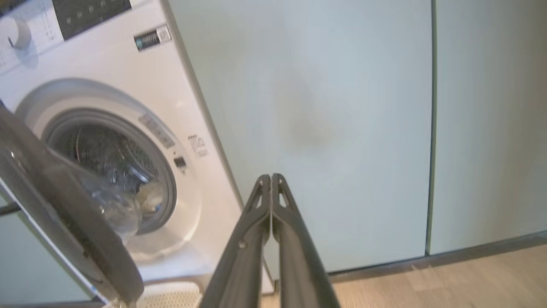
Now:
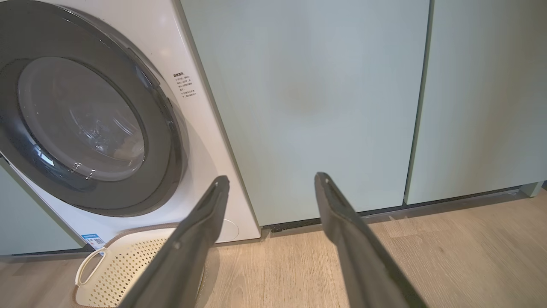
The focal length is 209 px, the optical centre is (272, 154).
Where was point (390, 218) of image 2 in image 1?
[413, 268]
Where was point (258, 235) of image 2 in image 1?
[271, 289]
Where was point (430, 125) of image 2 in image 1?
[446, 174]
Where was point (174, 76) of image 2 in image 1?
[188, 138]
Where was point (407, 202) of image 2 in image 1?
[430, 251]
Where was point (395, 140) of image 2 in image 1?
[412, 190]
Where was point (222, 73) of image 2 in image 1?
[233, 133]
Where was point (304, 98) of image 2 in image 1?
[314, 153]
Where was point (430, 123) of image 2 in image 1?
[446, 172]
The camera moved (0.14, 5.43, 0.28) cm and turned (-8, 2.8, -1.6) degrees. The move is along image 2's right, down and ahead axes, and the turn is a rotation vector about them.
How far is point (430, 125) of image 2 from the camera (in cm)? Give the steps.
Same point in image 1: (446, 174)
Lens distortion: too large to triangulate
Depth by eye ≈ 45.1 cm
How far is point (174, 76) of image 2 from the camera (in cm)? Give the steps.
Same point in image 1: (188, 138)
Lens distortion: small
Without the rotation = (188, 138) rotated by (8, -2.8, 1.6) degrees = (175, 105)
Parallax in y = 105 - 76 = 29 px
Pixels from centre = 105 - 154 = -49 px
Depth = (focal length · move down - pixels from centre · move ahead) / parallax = (209 · 5.43 - (-49) · 0.28) / 29 = (1134.87 - (-13.72)) / 29 = 1148.59 / 29 = 39.6 cm
